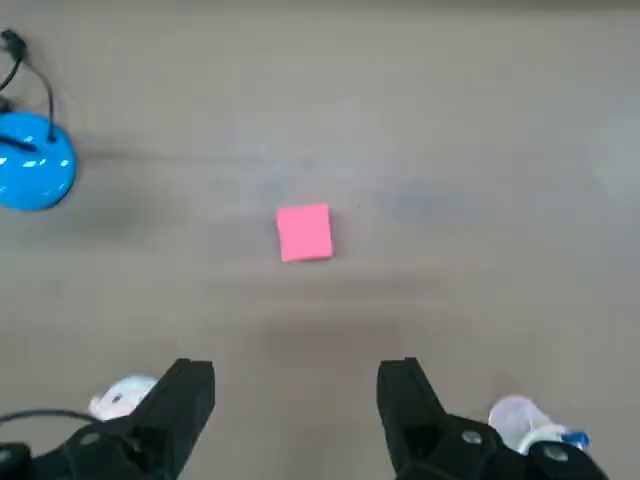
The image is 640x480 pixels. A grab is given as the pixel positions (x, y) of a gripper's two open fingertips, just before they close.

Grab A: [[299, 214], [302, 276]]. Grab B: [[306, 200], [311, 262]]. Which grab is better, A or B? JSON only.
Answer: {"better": "B", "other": "finger_hits_object"}

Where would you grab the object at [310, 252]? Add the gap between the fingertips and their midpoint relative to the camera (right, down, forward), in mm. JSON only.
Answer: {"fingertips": [[272, 234], [337, 228]], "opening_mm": 81, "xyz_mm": [-22, -15, 485]}

